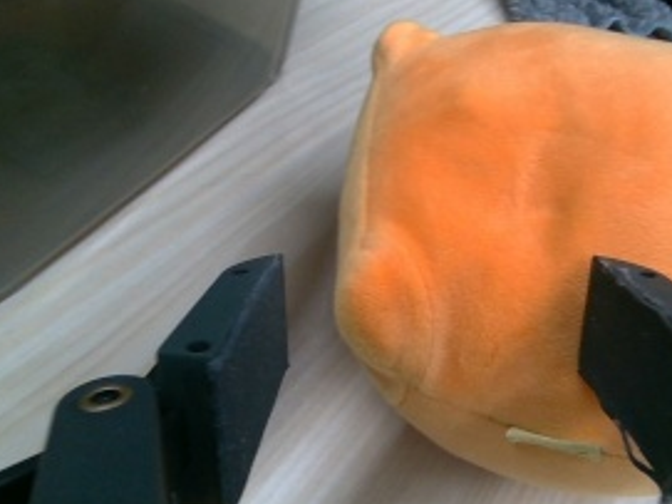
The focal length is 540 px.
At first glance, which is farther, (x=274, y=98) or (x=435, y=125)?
(x=274, y=98)

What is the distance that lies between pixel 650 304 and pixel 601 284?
0.041 feet

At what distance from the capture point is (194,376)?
0.071m

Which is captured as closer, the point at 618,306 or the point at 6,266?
the point at 618,306

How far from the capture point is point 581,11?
322 mm

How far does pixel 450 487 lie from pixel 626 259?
0.095 metres

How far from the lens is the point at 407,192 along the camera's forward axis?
4.23 inches

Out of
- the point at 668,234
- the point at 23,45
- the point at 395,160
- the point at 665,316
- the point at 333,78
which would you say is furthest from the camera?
the point at 333,78

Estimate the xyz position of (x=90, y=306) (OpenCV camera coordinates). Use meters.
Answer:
(-0.074, 0.017, 0.171)

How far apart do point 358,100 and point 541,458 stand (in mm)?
190

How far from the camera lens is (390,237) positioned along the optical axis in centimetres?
10.4

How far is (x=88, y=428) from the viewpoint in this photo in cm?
6.4

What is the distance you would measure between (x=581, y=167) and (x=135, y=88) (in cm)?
18.9

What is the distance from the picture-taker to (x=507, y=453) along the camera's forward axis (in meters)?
0.120

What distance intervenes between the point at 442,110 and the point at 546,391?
0.060 metres

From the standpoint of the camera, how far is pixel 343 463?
15.5cm

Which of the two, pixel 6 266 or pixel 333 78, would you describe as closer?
pixel 6 266

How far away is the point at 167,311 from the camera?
0.174 metres

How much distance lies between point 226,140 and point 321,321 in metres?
0.090

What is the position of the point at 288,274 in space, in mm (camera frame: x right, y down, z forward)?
(-16, 8, 191)

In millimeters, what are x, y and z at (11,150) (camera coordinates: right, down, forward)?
(-112, -35, 198)

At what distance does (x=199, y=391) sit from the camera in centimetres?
7.1

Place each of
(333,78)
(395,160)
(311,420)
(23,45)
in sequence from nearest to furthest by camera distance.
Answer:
(395,160), (311,420), (23,45), (333,78)
